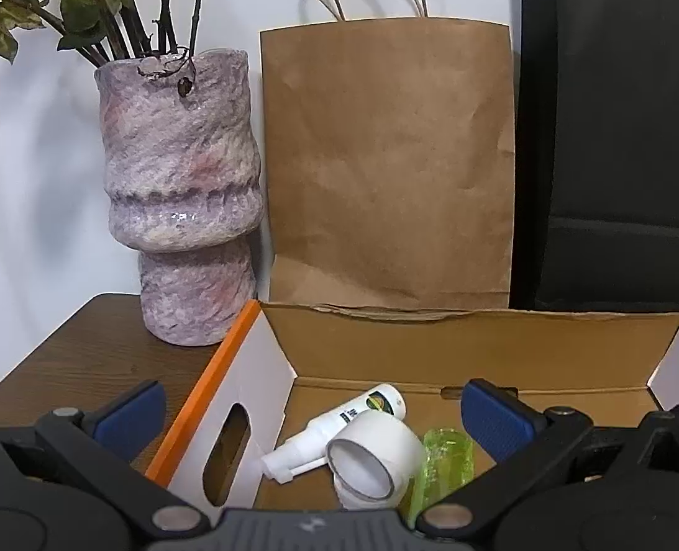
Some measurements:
(1) Where along the depth axis is the surface at (533, 228), counting from the camera?
Solution: 33.2 cm
(2) Which is farther out, the surface at (3, 65) or the surface at (177, 456)?
Solution: the surface at (3, 65)
(3) Say the depth of the surface at (31, 192).
Solution: 46.8 cm
